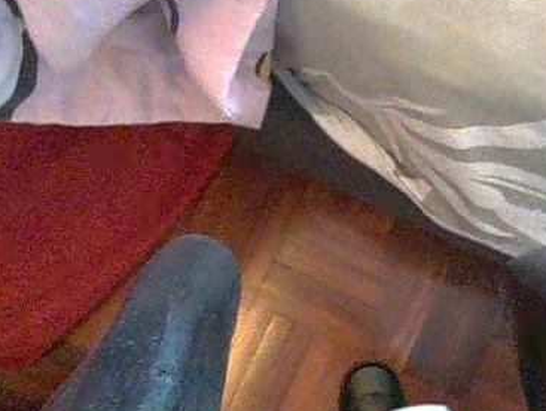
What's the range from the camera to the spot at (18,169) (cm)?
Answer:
40.6 centimeters
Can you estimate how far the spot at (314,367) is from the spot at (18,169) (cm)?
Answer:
36.1 centimeters
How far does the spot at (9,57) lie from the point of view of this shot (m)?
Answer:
0.283 meters
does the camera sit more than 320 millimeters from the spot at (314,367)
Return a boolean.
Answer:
True
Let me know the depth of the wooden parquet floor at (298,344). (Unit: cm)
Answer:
63.5 centimeters
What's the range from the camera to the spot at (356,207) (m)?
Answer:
0.645 meters
